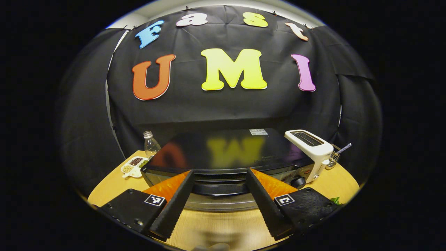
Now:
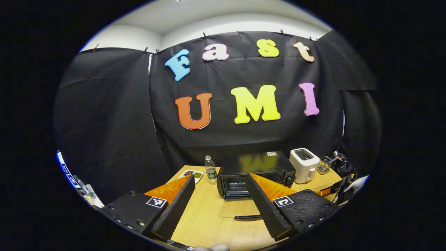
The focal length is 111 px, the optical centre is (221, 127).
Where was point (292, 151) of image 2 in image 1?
[288, 133]
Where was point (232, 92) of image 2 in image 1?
[202, 53]
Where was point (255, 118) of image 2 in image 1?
[232, 85]
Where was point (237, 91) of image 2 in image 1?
[210, 52]
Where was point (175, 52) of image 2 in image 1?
[150, 24]
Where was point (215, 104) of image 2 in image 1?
[178, 66]
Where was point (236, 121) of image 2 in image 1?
[204, 87]
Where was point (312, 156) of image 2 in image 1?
[320, 141]
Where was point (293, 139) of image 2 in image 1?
[284, 119]
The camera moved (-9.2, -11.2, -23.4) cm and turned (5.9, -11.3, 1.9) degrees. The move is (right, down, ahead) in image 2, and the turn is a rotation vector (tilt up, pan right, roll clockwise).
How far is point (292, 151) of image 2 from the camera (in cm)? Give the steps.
Same point in image 1: (288, 133)
Lens distortion: too large to triangulate
Depth by eye ≈ 53.8 cm
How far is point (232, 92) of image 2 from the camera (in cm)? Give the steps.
Same point in image 1: (202, 53)
Lens distortion: too large to triangulate
Depth by eye ≈ 74.3 cm
